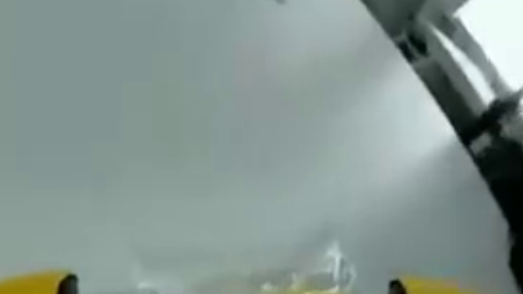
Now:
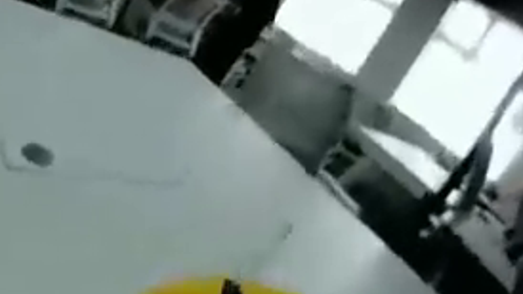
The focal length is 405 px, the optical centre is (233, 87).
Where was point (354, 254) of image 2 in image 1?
[425, 131]
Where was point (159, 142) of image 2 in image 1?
out of view
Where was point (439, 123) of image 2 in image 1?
[500, 48]
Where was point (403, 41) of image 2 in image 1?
out of view
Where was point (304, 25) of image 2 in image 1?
out of view
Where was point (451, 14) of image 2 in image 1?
out of view
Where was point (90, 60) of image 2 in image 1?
out of view
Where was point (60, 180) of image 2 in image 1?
out of view
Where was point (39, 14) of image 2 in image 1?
out of view
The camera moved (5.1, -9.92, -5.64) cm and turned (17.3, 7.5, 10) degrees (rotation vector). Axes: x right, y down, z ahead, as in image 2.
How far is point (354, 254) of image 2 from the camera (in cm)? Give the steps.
In image 1: (425, 131)
Lens distortion: too large to triangulate
Depth: about 68.5 cm
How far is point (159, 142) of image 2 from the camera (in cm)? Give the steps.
In image 1: out of view, so can't triangulate
Depth: about 65.8 cm
